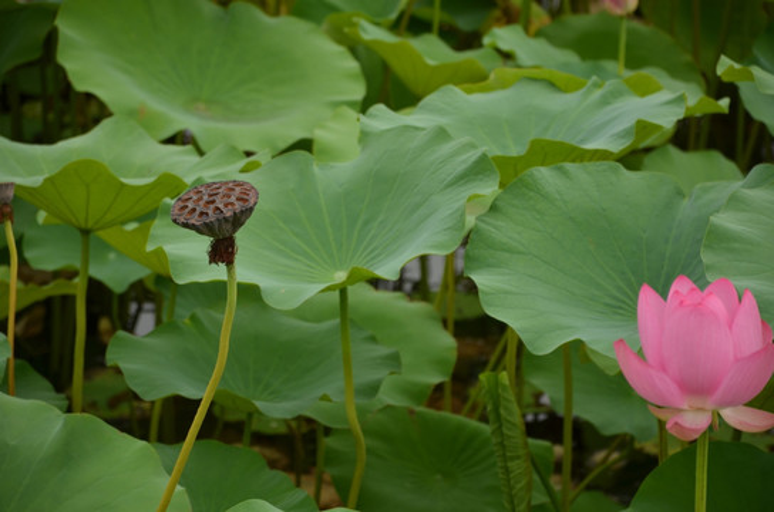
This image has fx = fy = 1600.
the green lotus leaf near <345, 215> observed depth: 202 centimetres
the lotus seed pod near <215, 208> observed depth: 153 centimetres
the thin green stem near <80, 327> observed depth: 209 centimetres
